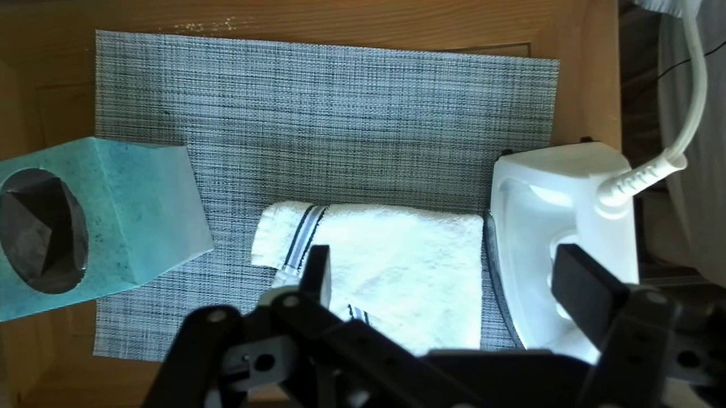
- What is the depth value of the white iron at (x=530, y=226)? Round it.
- about 14 inches
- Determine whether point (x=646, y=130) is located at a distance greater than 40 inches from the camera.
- nope
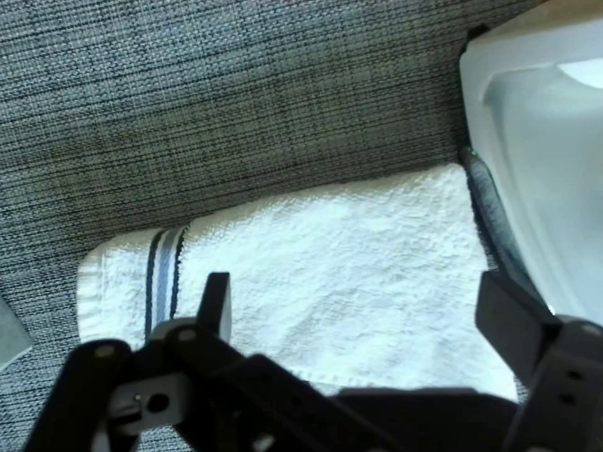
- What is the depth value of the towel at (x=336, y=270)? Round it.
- about 10 inches
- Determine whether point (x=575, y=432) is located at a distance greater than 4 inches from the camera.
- nope
